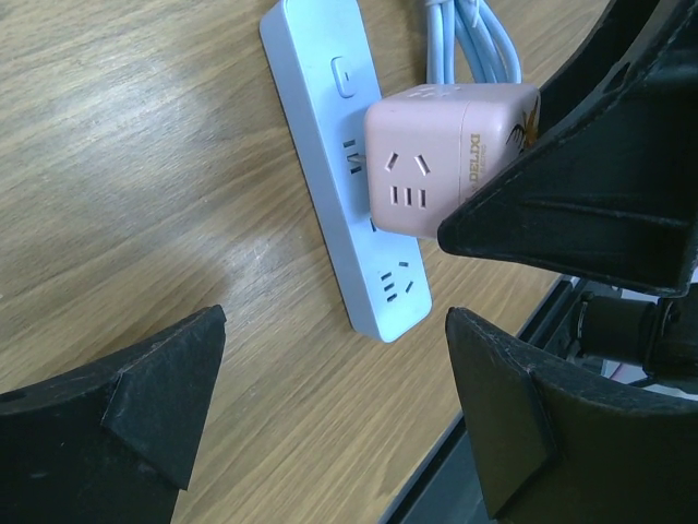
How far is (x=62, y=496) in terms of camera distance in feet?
0.23

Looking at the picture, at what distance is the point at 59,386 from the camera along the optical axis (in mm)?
80

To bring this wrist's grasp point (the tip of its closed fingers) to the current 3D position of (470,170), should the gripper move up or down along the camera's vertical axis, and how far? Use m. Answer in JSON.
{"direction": "up", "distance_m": 0.051}

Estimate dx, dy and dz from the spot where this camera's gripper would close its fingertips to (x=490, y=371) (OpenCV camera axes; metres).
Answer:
(0.040, 0.010, -0.044)

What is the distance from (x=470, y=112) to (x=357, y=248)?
0.293 ft

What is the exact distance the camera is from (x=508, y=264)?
0.35m

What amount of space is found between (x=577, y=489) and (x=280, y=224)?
0.17m

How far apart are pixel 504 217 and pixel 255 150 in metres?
0.12

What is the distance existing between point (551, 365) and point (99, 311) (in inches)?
6.29

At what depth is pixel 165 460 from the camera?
0.343 ft

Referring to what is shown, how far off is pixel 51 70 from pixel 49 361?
10.5 cm

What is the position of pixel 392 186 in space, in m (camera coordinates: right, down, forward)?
(0.016, -0.034, 0.175)

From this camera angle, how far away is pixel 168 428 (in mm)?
107

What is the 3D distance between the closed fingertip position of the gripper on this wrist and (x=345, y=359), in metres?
0.10

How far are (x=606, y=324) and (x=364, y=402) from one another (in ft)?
0.88

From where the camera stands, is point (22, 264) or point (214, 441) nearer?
point (22, 264)

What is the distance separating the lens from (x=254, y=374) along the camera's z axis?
21.0 centimetres

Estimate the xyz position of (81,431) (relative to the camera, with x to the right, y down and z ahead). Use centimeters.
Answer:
(-4.7, 2.8, 7.3)

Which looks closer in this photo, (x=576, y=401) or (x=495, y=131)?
(x=576, y=401)

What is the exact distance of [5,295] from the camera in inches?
5.79

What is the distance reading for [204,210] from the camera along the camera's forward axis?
0.19m

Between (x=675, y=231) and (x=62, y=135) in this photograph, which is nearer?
(x=675, y=231)

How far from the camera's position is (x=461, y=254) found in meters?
0.16

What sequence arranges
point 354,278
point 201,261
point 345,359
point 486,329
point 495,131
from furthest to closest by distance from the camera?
point 345,359
point 354,278
point 201,261
point 495,131
point 486,329

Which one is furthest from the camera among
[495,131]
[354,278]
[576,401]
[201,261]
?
[354,278]

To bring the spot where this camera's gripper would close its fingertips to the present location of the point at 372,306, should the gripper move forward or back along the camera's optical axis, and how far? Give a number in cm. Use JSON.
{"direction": "forward", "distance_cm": 7.4}

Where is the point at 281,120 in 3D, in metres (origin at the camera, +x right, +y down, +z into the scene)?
(-0.035, -0.073, 0.210)
